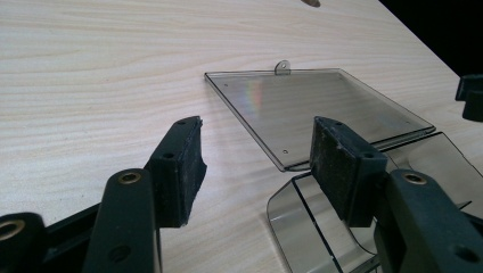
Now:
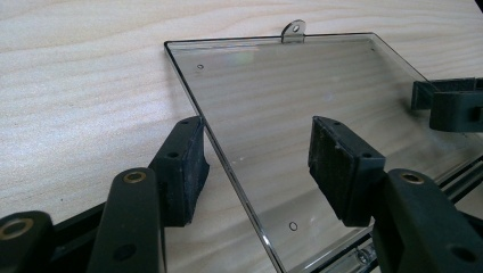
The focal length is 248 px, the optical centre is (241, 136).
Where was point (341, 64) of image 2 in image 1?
[318, 87]
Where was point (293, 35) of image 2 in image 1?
[282, 70]
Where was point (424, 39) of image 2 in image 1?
[384, 72]
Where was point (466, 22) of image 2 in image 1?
[419, 61]
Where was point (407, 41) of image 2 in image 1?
[370, 74]
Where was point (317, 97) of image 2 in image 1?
[302, 106]
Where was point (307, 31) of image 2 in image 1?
[291, 67]
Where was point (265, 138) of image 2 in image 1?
[269, 127]
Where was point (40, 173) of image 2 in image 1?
[144, 135]
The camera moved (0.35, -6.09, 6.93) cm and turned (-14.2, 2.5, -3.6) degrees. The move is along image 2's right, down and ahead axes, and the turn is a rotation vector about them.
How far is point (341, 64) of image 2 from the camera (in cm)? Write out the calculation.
Match in image 1: (318, 87)
Lens distortion: small
With the camera's turn undone = (318, 87) rotated by (14.2, -2.5, 3.6) degrees = (317, 25)
Shift in y = 25 - 64 = -39 px
Pixels from centre = 25 - 136 = -111 px
Depth = (focal length * move down - pixels from centre * move ahead) / shift = (248 * (-6.09) - (-111) * 6.93) / (-39) = (-1510.32 - (-769.23)) / (-39) = -741.09 / (-39) = 19.0 cm
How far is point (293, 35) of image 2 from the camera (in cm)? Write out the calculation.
Match in image 1: (282, 70)
Lens distortion: small
With the camera's turn undone = (282, 70) rotated by (14.2, -2.5, 3.6) degrees = (281, 2)
Shift in y = 2 - 35 = -33 px
Pixels from centre = 2 - 136 = -134 px
Depth = (focal length * move down - pixels from centre * move ahead) / shift = (248 * (-6.09) - (-134) * 6.93) / (-33) = (-1510.32 - (-928.62)) / (-33) = -581.7 / (-33) = 17.6 cm
